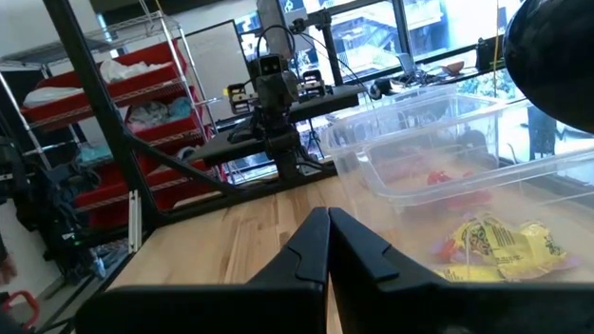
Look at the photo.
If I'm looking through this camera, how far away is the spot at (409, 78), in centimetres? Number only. 266.4
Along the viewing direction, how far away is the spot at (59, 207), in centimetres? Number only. 76.1
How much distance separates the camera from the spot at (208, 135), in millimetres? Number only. 2505
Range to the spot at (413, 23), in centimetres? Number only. 367.9
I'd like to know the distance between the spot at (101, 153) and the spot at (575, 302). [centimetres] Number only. 281.9
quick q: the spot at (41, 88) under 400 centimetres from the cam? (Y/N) Y
